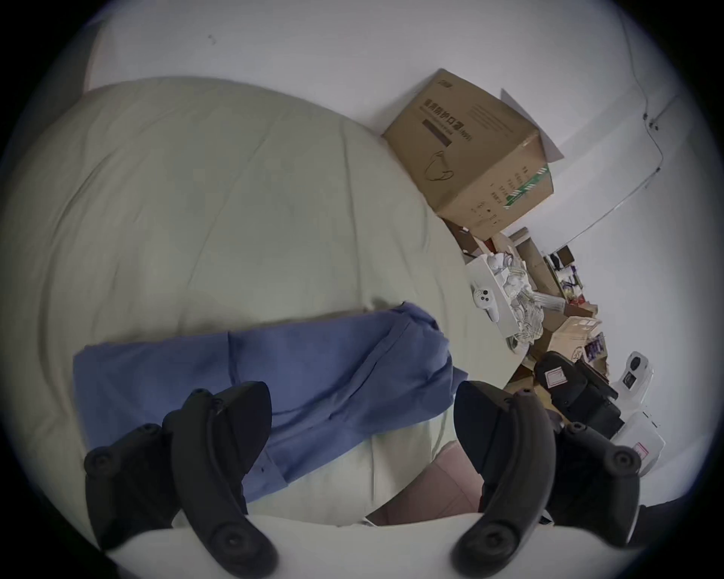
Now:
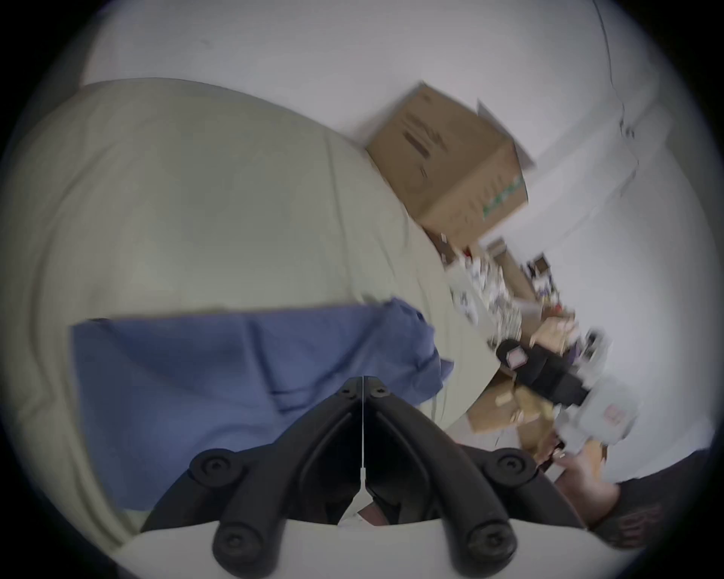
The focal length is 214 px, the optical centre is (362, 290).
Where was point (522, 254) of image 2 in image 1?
[545, 248]
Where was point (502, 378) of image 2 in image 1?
[522, 374]
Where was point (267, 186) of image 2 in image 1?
[273, 185]
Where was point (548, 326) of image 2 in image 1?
[570, 323]
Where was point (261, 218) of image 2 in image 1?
[265, 221]
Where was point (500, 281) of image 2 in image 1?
[523, 275]
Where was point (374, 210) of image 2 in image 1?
[390, 204]
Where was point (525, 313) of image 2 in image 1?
[548, 307]
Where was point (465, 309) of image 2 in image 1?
[486, 306]
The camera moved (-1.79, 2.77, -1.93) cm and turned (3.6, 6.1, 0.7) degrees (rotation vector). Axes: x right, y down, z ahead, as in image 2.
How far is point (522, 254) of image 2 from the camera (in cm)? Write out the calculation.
Match in image 1: (545, 248)
Lens distortion: too large to triangulate
Depth ≈ 229.5 cm
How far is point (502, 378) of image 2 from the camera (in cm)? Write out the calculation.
Match in image 1: (522, 374)
Lens distortion: too large to triangulate
Depth ≈ 105.8 cm
